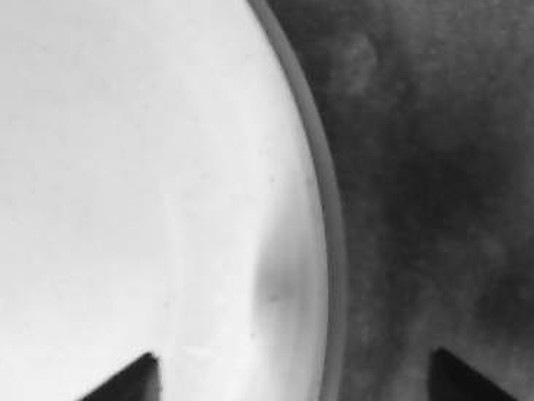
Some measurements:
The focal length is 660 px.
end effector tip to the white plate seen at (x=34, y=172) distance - 0.089 meters
